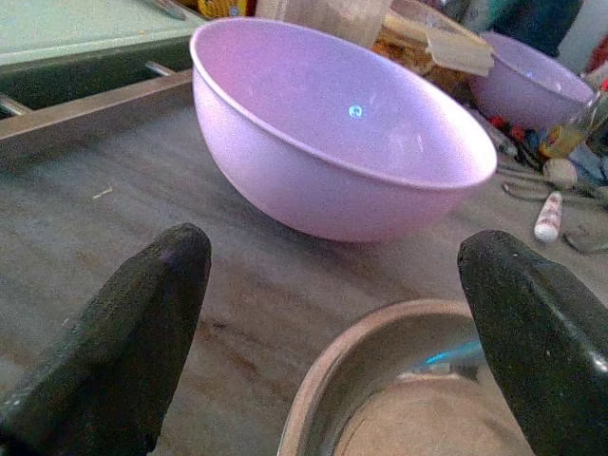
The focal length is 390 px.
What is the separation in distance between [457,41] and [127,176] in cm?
28.3

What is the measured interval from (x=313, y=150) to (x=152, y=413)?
0.080 meters

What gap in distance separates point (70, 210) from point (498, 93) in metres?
0.387

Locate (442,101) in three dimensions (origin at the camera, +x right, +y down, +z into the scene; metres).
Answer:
(0.075, -0.066, 0.208)

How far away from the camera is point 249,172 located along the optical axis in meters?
0.136

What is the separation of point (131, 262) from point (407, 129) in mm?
178

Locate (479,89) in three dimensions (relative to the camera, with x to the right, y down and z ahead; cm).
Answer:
(17.8, -13.5, 38.8)

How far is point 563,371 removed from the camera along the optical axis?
0.061 meters

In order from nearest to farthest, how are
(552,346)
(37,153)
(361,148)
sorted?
(552,346)
(37,153)
(361,148)

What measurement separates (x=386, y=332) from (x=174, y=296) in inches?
2.73

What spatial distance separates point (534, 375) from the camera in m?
0.069

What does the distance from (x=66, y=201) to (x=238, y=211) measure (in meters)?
0.067

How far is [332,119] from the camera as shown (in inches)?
8.72

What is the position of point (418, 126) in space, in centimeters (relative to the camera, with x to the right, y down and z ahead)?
(6.4, -5.3, 21.3)

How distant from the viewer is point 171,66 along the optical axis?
0.254 m

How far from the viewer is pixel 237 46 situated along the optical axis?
7.35 inches

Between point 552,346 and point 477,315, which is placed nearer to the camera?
point 552,346

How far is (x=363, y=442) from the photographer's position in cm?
11.3

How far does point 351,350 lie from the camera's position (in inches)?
4.29

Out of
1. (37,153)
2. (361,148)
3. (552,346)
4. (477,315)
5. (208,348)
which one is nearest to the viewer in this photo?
(552,346)

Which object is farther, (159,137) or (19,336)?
(159,137)

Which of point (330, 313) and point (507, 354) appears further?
point (330, 313)

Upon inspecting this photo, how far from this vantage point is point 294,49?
0.211 meters
